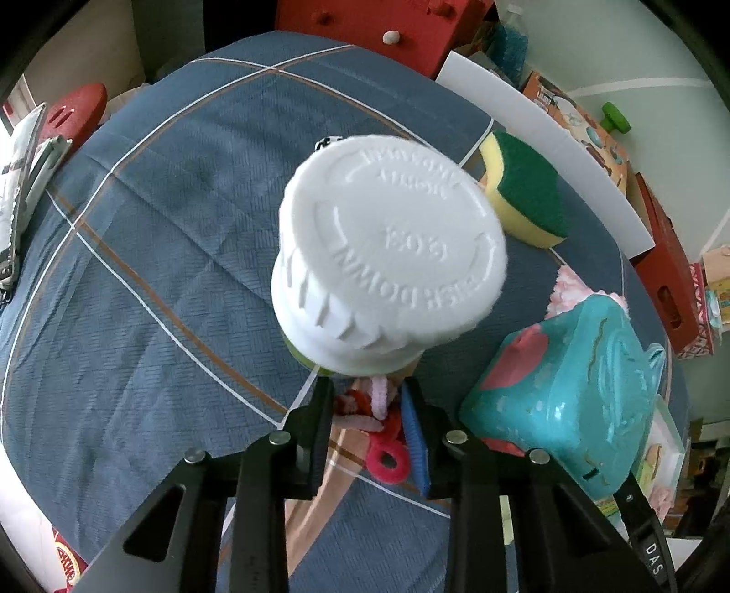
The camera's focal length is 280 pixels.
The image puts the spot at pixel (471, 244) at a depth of 2.1 in.
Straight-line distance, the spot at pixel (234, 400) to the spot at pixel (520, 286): 7.5 in.
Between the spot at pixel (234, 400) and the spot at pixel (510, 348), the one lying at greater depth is the spot at pixel (510, 348).
